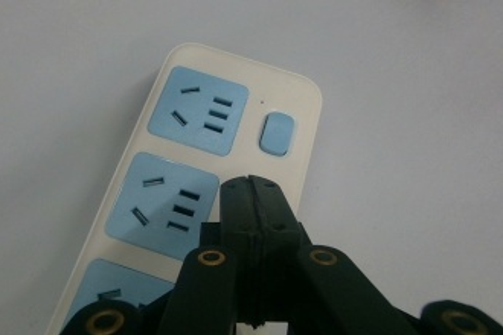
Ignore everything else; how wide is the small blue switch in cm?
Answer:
1.2
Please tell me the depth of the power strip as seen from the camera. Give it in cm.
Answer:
13.5
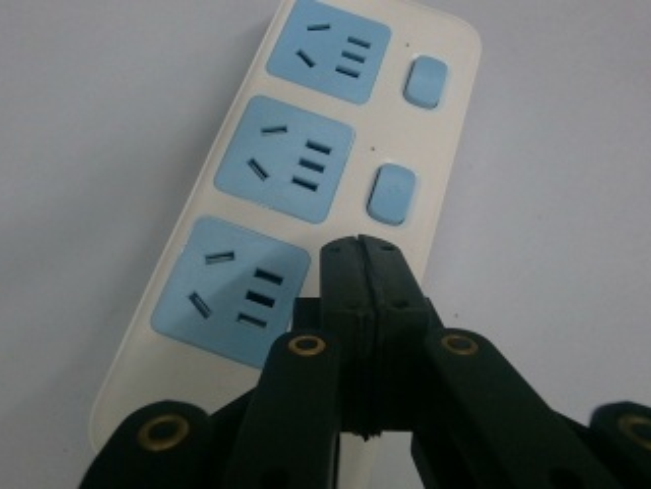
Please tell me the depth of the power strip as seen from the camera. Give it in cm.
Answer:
13.3
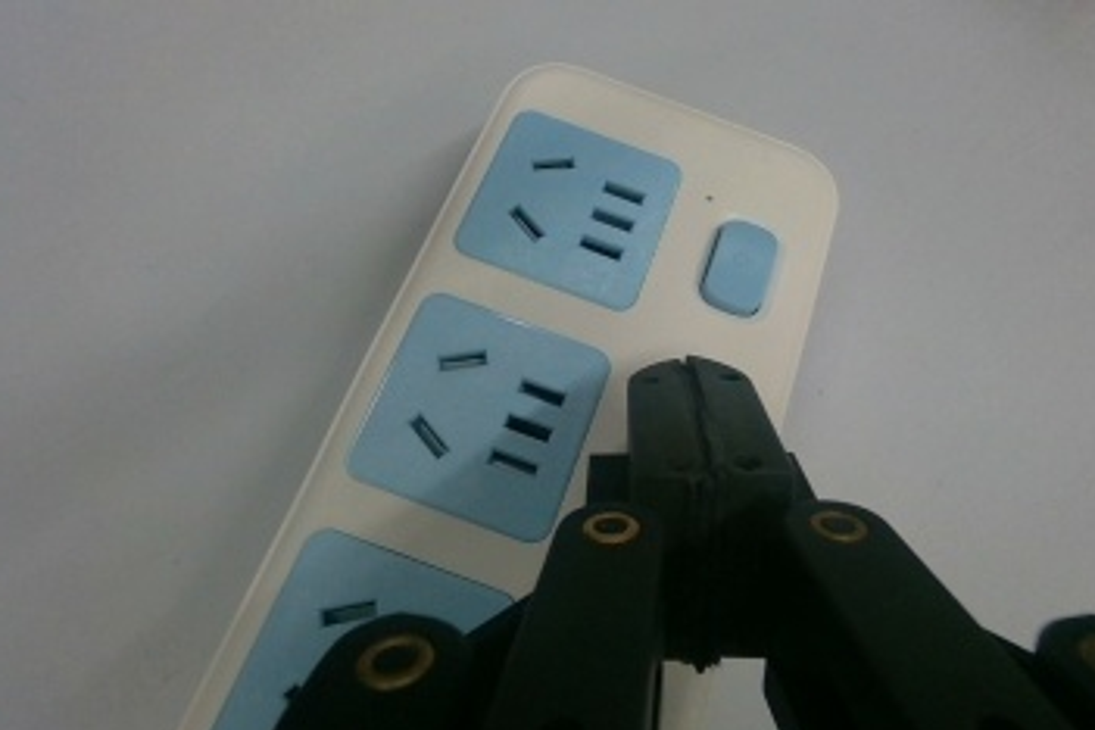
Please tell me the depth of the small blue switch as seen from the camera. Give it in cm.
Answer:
12.7
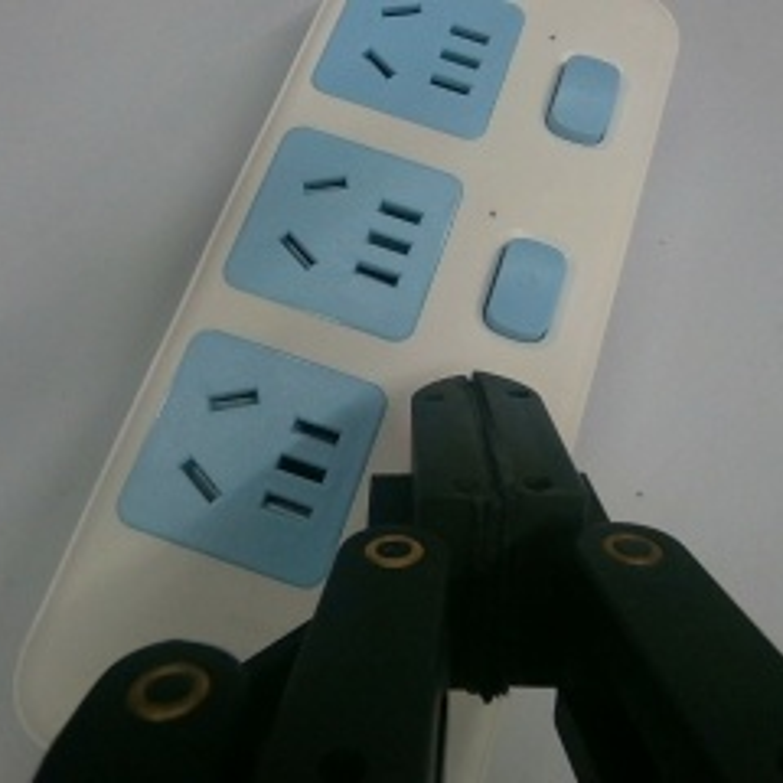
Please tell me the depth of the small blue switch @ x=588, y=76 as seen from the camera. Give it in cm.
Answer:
13.7
